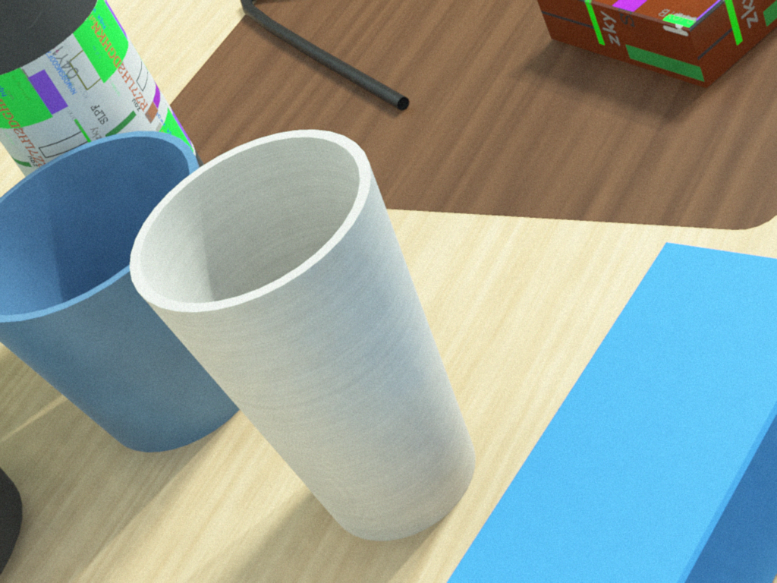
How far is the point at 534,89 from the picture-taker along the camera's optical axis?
1.837 feet

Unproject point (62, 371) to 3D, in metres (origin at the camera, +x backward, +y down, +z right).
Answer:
(-0.453, 0.026, -0.105)

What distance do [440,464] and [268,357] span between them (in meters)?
0.07

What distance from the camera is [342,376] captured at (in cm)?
36.8

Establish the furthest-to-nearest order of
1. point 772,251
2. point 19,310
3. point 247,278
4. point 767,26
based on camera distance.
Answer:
point 767,26
point 19,310
point 772,251
point 247,278

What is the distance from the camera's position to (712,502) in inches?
13.09

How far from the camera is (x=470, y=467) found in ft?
1.39

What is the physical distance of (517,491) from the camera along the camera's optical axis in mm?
358

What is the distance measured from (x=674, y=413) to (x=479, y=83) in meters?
0.25

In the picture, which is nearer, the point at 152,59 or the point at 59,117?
the point at 59,117

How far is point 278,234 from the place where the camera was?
1.342 ft

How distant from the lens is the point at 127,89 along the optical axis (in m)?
0.51

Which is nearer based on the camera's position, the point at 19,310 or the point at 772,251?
the point at 772,251

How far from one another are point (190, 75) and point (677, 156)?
275 mm

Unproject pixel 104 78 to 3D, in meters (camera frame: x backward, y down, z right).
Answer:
(-0.495, -0.075, -0.100)

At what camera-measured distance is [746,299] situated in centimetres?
37.5

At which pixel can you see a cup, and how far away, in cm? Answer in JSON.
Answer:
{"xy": [110, 323], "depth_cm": 43.5}

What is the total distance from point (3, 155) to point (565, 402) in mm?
411
